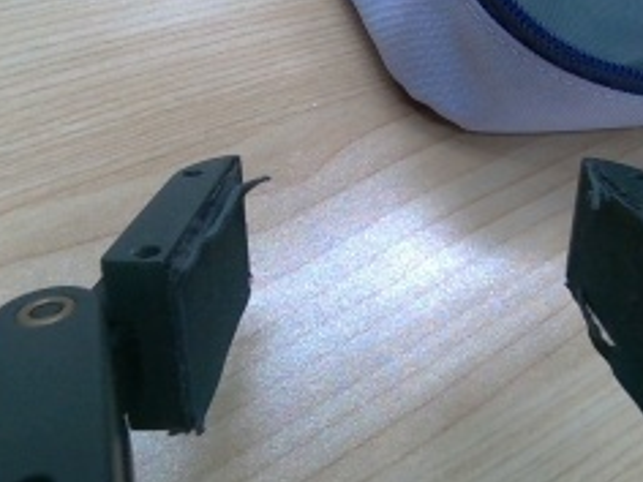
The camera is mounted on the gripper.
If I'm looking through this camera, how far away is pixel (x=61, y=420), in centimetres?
5.6
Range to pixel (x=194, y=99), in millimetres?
154
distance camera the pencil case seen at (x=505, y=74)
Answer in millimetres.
126
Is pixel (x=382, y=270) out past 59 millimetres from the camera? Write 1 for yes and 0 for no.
1
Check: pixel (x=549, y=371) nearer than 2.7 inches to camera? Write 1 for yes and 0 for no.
0
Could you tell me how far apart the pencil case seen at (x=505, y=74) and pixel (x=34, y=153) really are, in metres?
0.110
